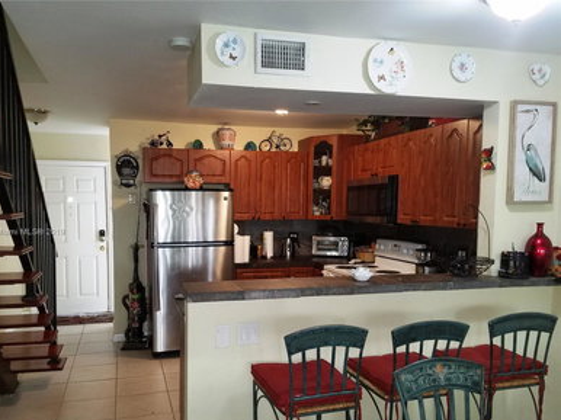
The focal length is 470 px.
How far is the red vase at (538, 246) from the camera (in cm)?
285.8
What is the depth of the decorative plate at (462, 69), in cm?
271.5
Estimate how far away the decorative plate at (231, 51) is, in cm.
242.0
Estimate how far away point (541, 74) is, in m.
2.839
